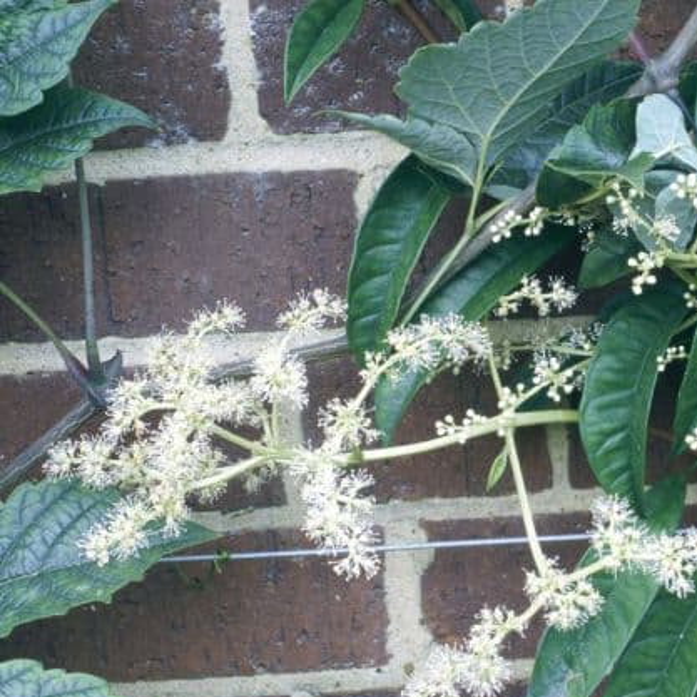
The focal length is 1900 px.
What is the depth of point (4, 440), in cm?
81.6
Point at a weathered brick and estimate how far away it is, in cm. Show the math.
Position in the image: (422, 427)
Edge pixels: (311, 391), (550, 480)
Span in pixels = √((550 - 311)² + (480 - 391)²) = 255 px
Actual span ≈ 10.9 cm
Distance from the camera = focal length × actual span / span in pixels = 1900 × 10.9 / 255 = 81.2 cm
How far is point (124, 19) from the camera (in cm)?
79.3
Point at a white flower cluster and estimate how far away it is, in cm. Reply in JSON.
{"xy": [575, 600], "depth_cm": 70.9}
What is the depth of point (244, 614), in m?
0.822
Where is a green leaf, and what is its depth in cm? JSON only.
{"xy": [595, 637], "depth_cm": 74.0}
